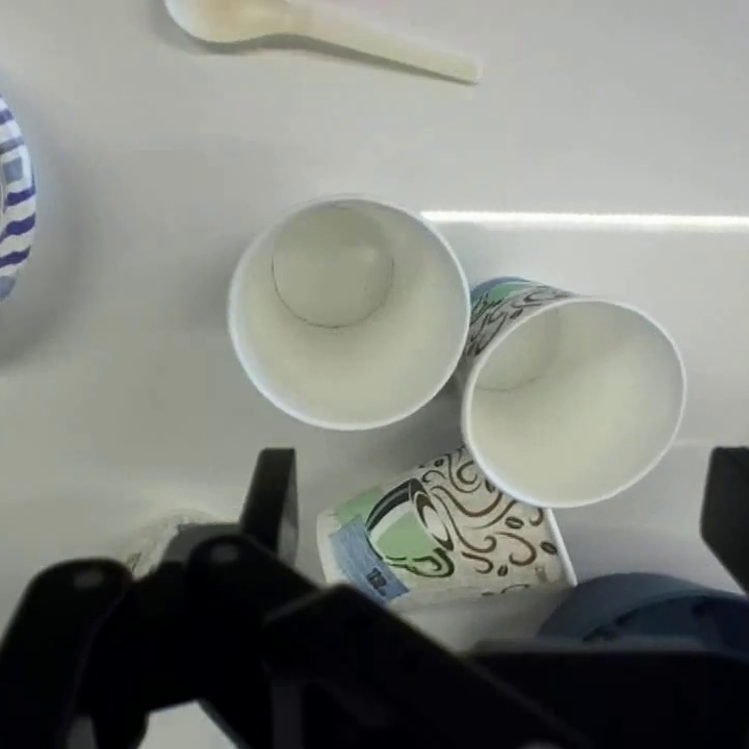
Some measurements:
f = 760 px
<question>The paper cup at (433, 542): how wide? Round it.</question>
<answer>Roughly 3 inches</answer>
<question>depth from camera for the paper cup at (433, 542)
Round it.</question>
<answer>Roughly 14 inches</answer>
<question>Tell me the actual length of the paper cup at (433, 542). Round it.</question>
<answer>Roughly 5 inches</answer>
